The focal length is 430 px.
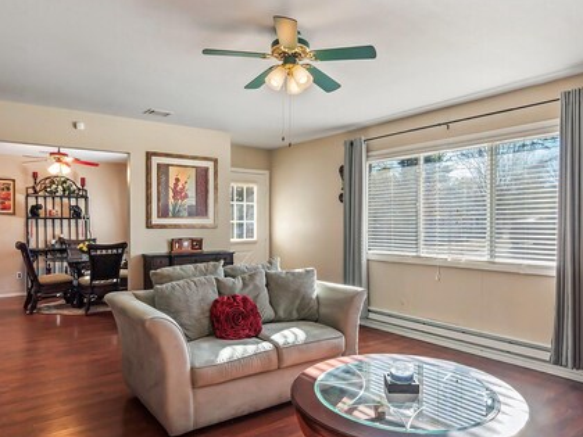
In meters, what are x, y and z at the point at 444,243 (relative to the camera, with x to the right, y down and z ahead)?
(1.65, 0.28, 4.55)

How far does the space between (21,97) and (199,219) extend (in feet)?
7.70

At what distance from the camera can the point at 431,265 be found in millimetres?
4664

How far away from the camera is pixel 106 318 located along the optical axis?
18.5 ft

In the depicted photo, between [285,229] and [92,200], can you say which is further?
[92,200]

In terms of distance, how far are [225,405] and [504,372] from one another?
2.45 metres

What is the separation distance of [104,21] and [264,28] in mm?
986

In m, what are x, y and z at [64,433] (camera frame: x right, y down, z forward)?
(-1.36, 1.30, 2.51)

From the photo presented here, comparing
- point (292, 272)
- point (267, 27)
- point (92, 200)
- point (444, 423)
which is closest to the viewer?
point (444, 423)

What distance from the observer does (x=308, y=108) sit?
4751 millimetres

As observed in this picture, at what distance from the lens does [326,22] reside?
9.00 ft

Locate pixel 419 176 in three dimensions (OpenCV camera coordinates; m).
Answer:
(1.46, -0.46, 4.85)

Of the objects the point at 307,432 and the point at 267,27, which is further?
the point at 267,27

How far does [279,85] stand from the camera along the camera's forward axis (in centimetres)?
284

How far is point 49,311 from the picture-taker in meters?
6.08

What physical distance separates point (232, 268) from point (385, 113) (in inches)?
103

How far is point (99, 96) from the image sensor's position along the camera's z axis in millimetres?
4307

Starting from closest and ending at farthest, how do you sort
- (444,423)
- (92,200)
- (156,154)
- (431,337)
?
(444,423) < (431,337) < (156,154) < (92,200)

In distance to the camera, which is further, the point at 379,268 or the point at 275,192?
the point at 275,192

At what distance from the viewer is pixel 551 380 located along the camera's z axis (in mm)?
3372

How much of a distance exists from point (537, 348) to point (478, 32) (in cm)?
267

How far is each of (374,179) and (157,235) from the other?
2.83 m

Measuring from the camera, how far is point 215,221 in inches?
232
